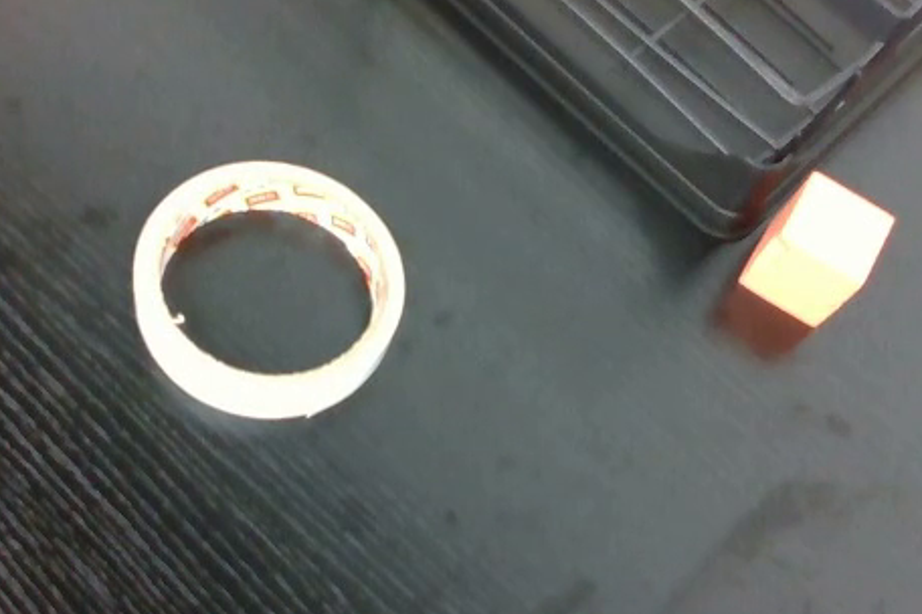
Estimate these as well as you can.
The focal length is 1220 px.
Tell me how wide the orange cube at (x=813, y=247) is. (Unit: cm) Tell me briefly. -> From the image, the width of the orange cube at (x=813, y=247) is estimated at 4.0 centimetres.
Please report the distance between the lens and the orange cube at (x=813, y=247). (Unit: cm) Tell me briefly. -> Measured from the camera, the orange cube at (x=813, y=247) is 45.6 centimetres away.
